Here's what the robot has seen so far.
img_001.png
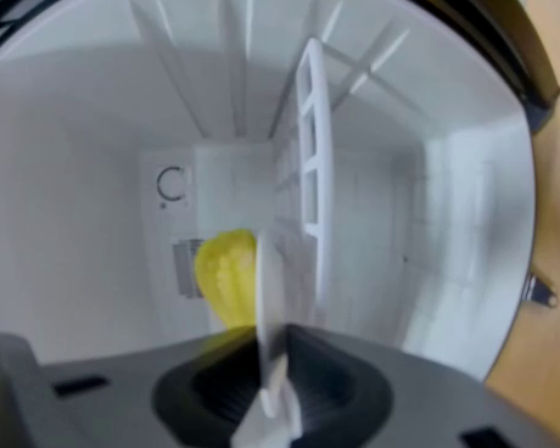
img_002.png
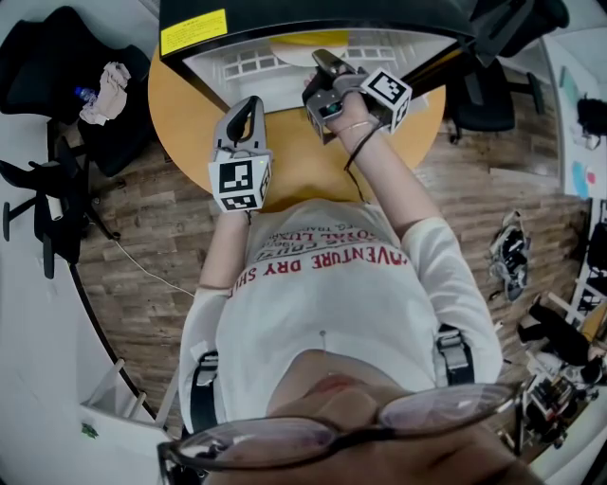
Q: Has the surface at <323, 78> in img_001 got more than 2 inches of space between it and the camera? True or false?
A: True
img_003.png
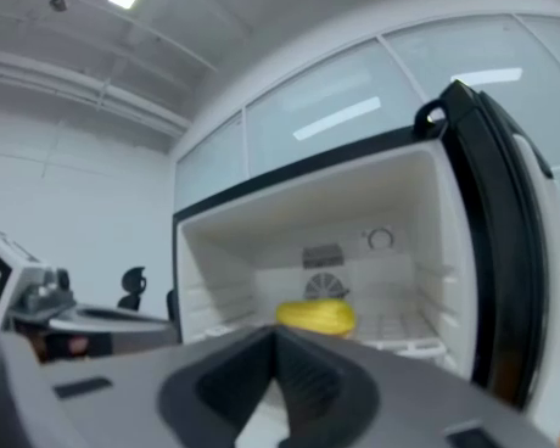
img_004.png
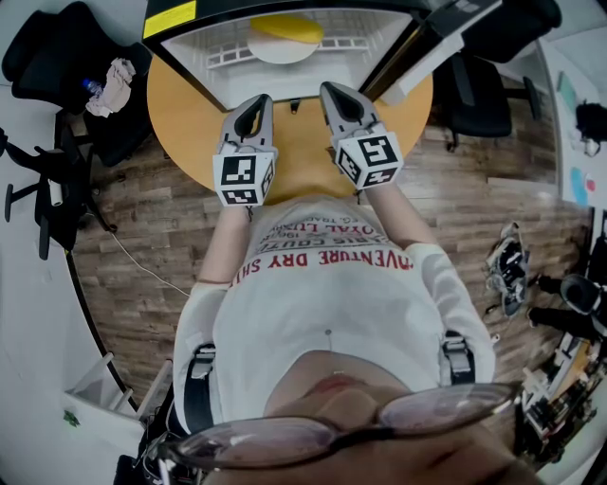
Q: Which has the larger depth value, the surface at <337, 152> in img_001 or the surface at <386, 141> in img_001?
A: The surface at <337, 152> in img_001
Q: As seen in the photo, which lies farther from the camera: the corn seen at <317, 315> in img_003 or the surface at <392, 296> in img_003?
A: The surface at <392, 296> in img_003
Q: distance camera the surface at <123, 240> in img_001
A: 6.6 inches
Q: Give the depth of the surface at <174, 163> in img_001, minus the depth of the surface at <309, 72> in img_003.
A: -33.0 inches
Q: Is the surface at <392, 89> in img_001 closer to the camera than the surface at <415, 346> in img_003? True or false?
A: True
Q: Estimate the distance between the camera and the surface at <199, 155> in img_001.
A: 8.6 inches
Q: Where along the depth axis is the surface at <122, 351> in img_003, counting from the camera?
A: 3.5 inches
